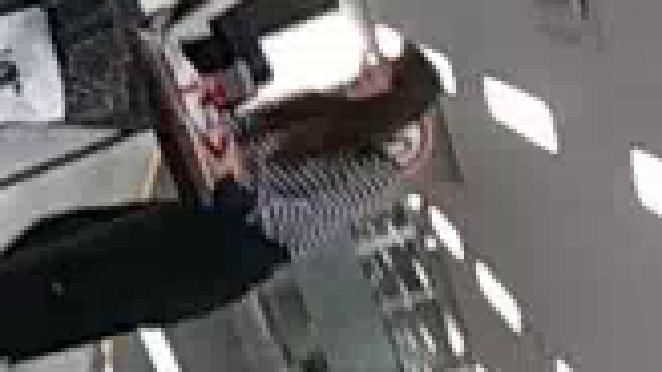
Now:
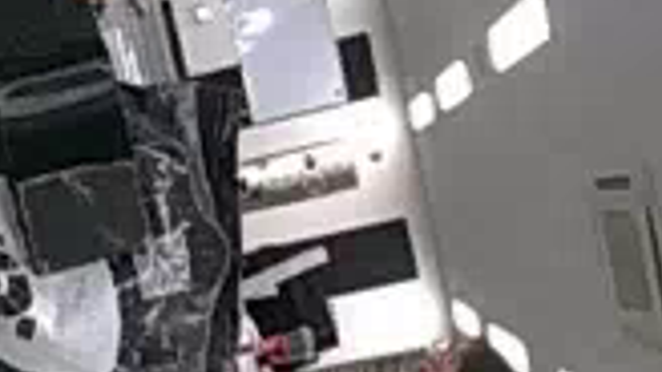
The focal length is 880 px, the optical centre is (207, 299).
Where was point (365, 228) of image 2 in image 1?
out of view
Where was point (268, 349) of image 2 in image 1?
[210, 90]
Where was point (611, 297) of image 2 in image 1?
out of view
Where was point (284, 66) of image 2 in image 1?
out of view
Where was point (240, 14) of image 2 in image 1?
out of view
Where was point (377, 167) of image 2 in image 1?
out of view
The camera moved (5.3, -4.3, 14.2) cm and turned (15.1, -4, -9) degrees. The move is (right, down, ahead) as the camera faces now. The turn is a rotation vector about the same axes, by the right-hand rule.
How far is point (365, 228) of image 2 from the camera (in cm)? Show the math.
Match in image 1: out of view, so can't triangulate
Depth ≈ 733.0 cm
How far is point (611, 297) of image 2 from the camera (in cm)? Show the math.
Match in image 1: out of view, so can't triangulate
Depth ≈ 464.6 cm
